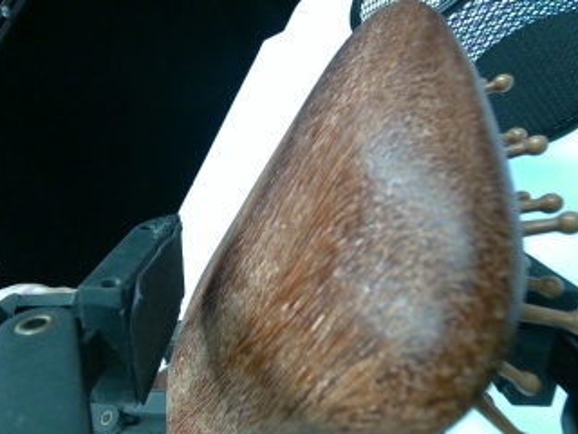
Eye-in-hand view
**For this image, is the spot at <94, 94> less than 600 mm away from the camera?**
No

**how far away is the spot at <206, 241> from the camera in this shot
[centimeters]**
Around 44.0 cm

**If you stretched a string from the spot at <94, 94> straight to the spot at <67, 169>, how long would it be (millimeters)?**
Around 233 mm

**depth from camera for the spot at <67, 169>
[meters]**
Around 1.113 m

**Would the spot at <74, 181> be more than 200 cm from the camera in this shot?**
No

